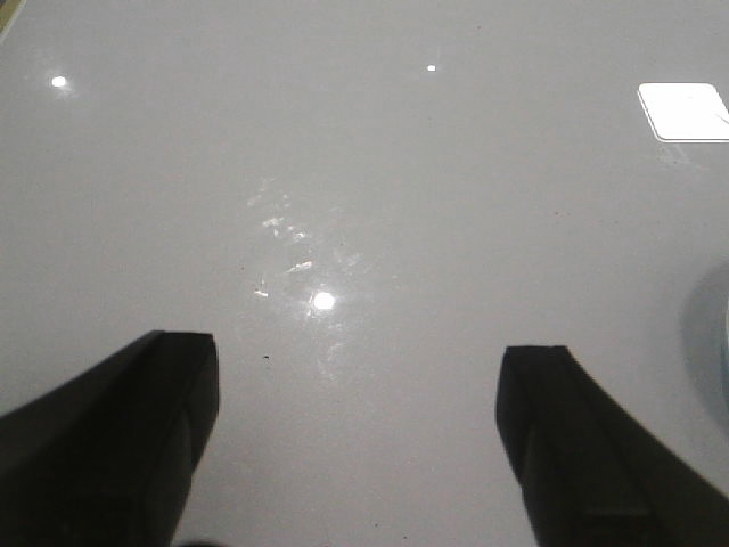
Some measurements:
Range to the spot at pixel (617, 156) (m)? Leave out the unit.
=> 0.451
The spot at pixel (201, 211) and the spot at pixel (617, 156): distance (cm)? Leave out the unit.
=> 33.0
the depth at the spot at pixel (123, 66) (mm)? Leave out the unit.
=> 516
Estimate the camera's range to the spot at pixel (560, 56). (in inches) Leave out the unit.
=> 20.7
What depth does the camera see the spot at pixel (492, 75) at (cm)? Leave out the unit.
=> 50.9
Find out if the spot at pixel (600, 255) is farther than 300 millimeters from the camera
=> yes
